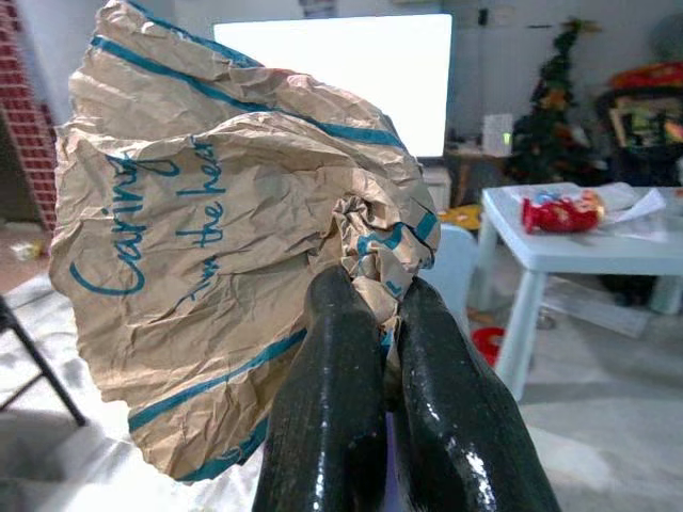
Q: What depth would a depth sensor at the camera report for the surface at (353, 209)? Answer in m. Roughly is fine.
A: 0.11 m
Q: please estimate depth for the crumpled brown paper bag at (224, 204)
Answer in m. Roughly is fine.
A: 0.12 m
Q: How far back from the lens is the surface at (278, 94)? Answer in m. Roughly is fine.
A: 0.12 m
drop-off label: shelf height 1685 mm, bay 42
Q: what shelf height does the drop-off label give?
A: The label gives a shelf height of 1685 mm.
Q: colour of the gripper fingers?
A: Glossy black
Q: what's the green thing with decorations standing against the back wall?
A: It's a Christmas tree.
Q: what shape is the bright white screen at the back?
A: It's rectangular.
